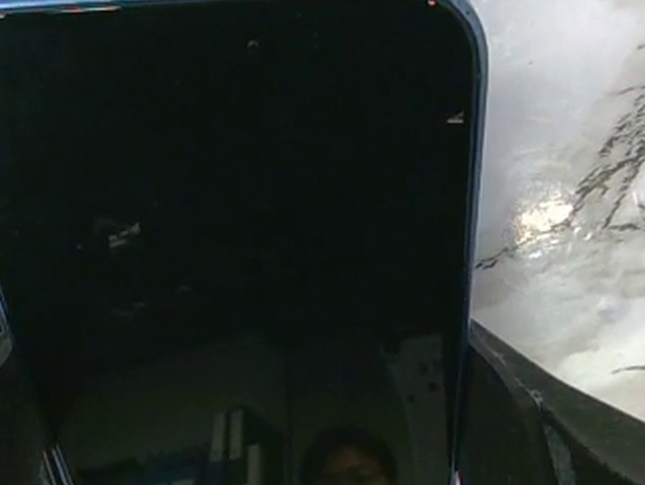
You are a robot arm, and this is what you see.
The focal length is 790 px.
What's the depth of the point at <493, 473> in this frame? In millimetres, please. 113 mm
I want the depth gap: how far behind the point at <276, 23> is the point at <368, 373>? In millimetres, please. 29 mm
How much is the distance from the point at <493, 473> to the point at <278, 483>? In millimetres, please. 43 mm
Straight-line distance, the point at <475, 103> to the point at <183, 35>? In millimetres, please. 39 mm
